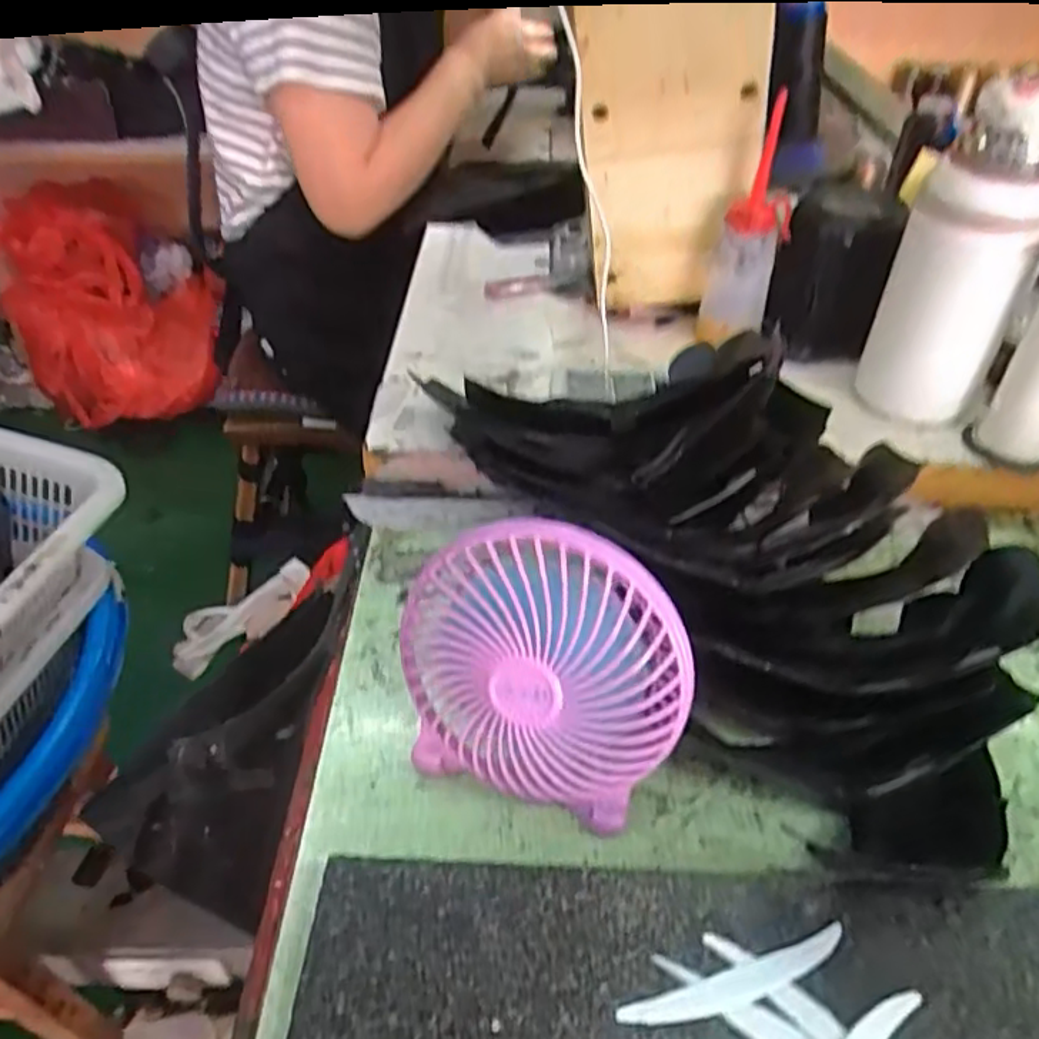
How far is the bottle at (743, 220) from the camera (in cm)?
62.3
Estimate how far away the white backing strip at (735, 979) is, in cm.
29.6
